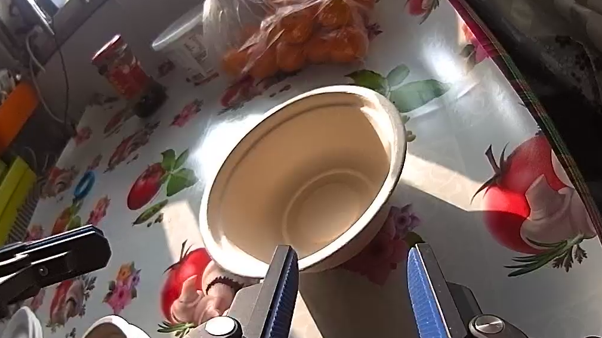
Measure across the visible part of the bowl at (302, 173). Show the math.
Real size: about 12.5 cm
Edge pixels: (228, 267), (391, 102)
Size in pixels = sqrt((391 - 228)^2 + (267 - 102)^2) = 232 px
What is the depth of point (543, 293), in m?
0.147
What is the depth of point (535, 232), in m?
0.168
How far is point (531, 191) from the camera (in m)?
0.180
